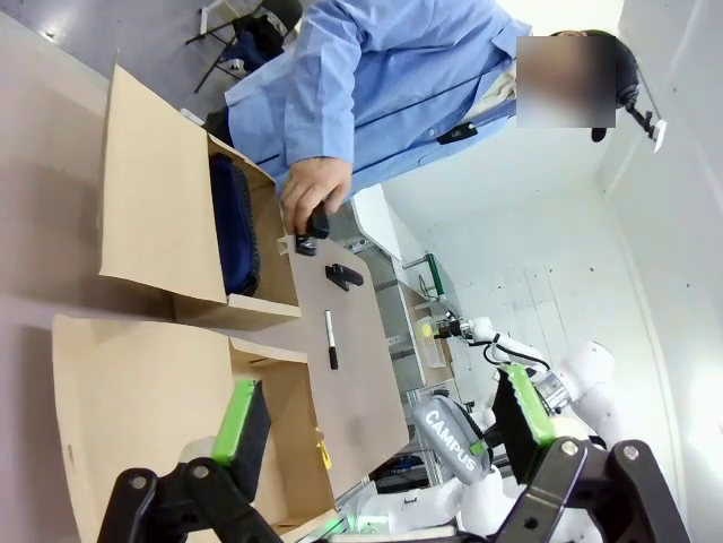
distant one of the point at [491, 214], the point at [418, 490]: The point at [491, 214].
the point at [654, 372] vs the point at [278, 234] farther: The point at [654, 372].
camera depth of the point at [660, 292]: 2.61 meters.
the point at [476, 210] camera depth: 3.52 meters.
